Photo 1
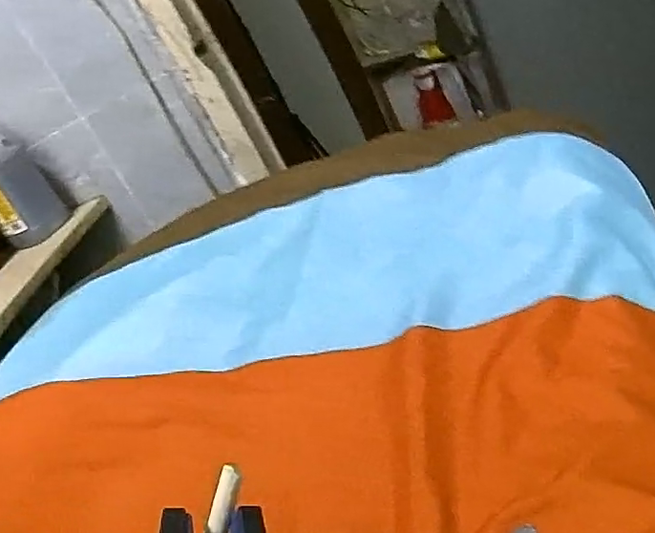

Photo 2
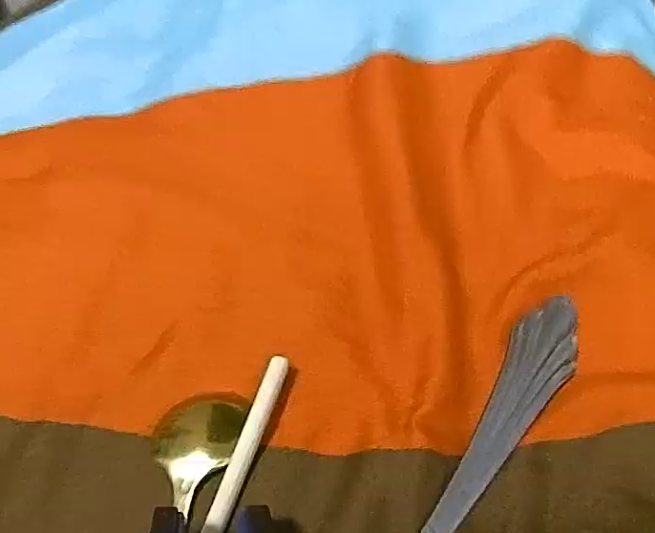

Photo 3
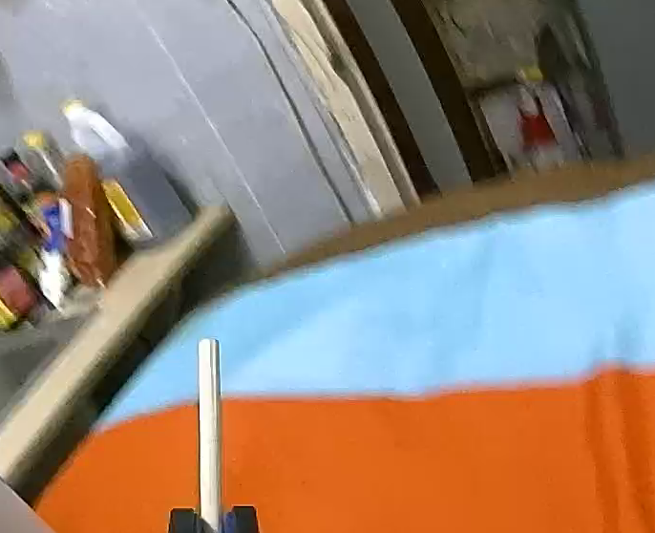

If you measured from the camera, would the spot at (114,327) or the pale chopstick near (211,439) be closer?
pale chopstick near (211,439)

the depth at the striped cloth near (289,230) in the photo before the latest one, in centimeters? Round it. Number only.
18

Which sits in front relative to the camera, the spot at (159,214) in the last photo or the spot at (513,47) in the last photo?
spot at (159,214) in the last photo

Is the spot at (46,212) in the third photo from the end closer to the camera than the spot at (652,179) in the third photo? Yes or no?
No

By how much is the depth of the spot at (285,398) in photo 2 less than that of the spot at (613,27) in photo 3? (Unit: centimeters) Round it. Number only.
72

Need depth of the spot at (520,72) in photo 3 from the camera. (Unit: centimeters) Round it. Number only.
180

